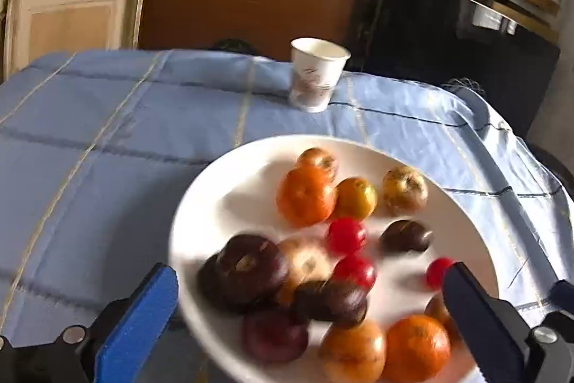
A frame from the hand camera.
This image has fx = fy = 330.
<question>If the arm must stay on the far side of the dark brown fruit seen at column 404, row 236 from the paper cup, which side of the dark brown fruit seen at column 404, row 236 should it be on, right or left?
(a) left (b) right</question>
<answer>b</answer>
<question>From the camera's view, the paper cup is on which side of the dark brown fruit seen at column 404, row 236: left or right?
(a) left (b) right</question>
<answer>a</answer>
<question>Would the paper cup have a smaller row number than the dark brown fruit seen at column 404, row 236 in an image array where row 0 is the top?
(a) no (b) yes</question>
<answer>b</answer>
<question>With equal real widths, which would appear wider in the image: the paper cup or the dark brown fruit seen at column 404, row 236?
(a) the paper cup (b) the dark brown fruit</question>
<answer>b</answer>
